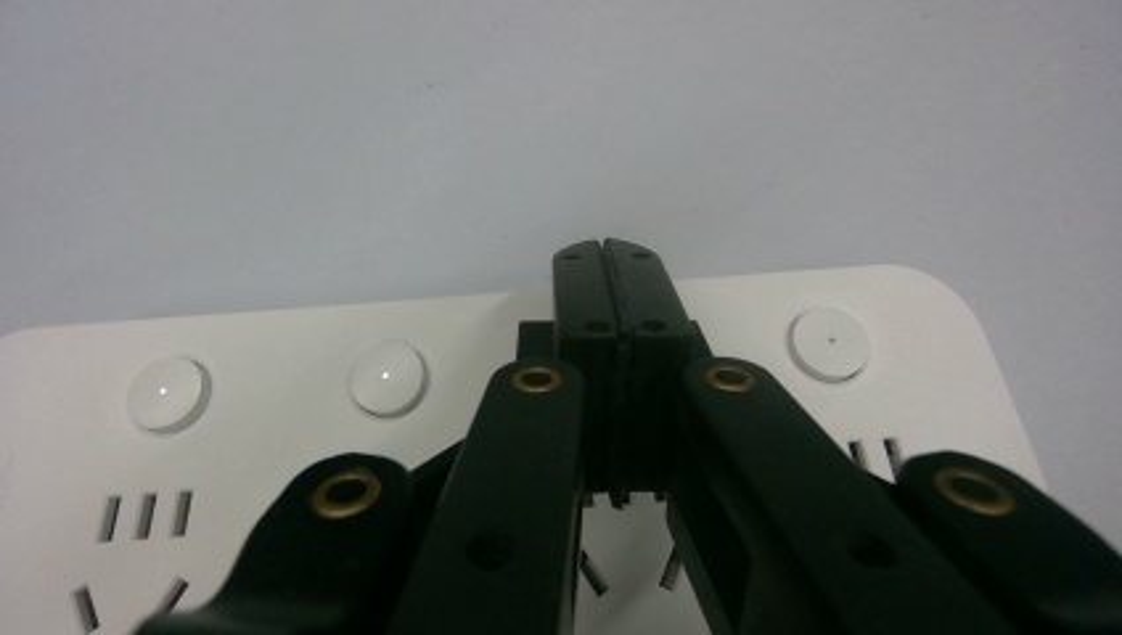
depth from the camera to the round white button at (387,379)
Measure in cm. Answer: 10.9 cm
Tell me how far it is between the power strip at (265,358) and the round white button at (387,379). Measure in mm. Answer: 26 mm
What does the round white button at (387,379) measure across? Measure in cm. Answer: 1.5 cm
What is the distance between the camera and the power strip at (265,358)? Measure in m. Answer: 0.113 m
